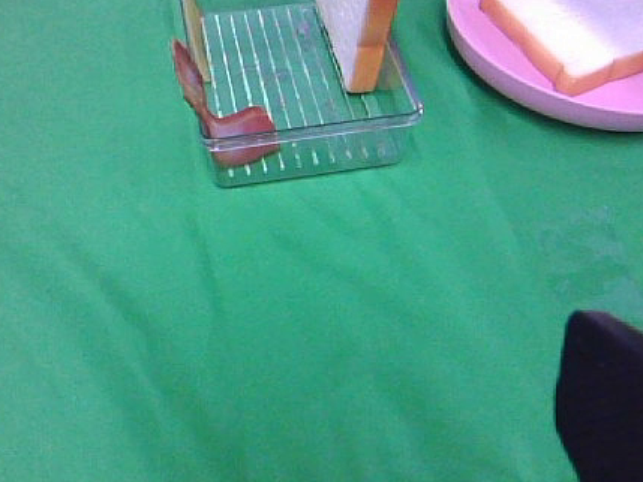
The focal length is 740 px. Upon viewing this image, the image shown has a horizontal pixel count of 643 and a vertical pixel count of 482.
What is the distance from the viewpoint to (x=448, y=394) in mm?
393

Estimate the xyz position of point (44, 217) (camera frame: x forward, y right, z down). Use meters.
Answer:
(0.441, -0.169, -0.014)

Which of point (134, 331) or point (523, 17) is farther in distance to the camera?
point (523, 17)

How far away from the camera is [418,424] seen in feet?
1.256

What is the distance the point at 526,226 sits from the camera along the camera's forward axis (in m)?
0.457

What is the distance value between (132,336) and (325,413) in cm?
11.1

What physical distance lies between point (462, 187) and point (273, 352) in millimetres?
163

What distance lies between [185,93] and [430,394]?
0.691ft

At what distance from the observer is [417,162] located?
0.481 metres

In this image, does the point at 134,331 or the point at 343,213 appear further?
the point at 343,213

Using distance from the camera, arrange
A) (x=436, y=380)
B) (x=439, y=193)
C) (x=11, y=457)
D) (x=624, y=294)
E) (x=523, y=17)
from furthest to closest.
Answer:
(x=523, y=17)
(x=439, y=193)
(x=624, y=294)
(x=436, y=380)
(x=11, y=457)

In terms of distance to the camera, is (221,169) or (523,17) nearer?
(221,169)

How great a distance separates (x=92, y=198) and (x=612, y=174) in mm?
327

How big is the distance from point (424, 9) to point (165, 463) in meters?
0.388

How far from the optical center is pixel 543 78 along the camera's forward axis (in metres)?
0.518

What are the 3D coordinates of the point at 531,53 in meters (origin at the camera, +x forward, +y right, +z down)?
(0.523, 0.147, -0.132)

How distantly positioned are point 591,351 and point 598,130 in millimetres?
426

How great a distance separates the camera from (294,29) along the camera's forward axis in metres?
0.551

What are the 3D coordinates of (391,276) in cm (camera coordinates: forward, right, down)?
(43.1, 4.0, 2.0)

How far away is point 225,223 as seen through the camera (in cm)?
44.5

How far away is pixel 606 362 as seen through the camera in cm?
11.2

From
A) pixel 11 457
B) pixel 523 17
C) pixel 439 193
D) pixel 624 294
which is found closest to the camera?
pixel 11 457

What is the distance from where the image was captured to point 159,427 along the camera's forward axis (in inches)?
14.69
